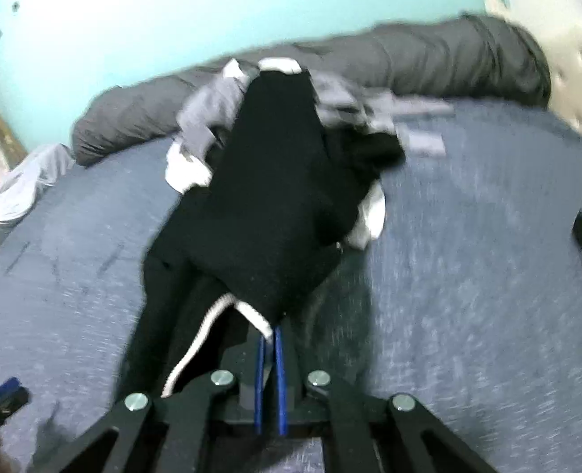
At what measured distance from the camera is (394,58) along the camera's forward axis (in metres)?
0.605

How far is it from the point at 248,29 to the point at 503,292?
109.1 centimetres

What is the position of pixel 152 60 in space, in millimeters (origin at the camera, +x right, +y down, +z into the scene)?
(-566, -773, 888)

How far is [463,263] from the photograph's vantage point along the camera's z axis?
0.284 m

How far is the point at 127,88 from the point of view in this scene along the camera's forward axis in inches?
33.69

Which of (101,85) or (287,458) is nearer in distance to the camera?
(287,458)

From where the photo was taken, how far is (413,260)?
30.6cm

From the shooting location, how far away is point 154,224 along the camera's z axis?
0.465 metres

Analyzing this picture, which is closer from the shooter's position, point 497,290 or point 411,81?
point 497,290

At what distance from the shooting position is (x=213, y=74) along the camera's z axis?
77.9 centimetres

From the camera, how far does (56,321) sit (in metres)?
0.329

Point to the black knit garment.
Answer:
(269, 198)

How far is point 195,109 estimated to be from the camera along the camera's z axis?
480 mm

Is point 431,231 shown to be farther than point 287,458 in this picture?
Yes

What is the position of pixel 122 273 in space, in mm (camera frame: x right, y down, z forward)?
(-275, 58, 385)

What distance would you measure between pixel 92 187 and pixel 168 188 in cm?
40.9

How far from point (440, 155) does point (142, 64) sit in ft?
3.879

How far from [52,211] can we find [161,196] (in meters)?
0.580
